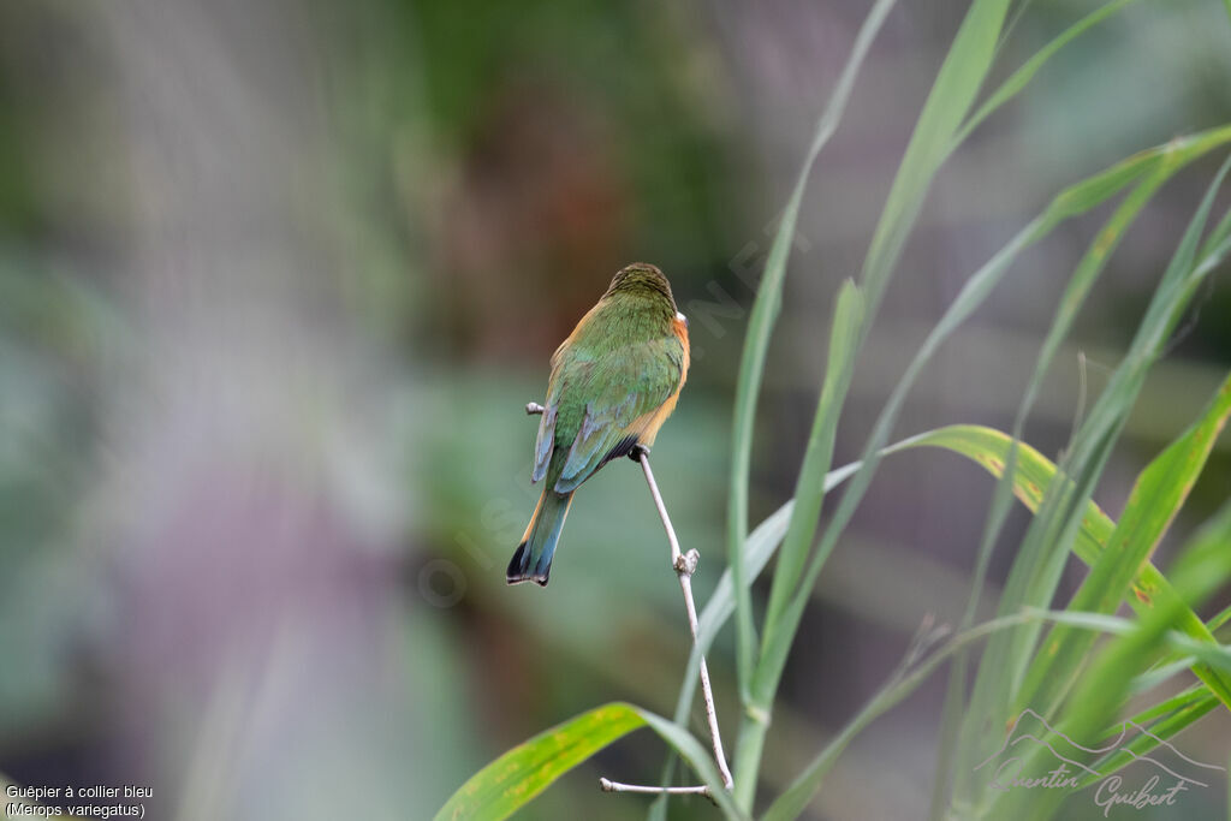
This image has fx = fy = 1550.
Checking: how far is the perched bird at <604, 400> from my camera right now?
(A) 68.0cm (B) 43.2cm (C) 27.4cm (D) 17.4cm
(A) 68.0cm
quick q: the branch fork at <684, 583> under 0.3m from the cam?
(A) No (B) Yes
(A) No
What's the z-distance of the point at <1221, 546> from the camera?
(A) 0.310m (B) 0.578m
(B) 0.578m
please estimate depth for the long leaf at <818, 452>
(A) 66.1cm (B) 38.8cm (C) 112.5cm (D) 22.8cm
(A) 66.1cm
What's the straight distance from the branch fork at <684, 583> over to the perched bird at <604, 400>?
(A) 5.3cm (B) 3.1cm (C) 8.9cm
(C) 8.9cm
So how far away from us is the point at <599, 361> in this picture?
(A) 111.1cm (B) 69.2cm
(B) 69.2cm
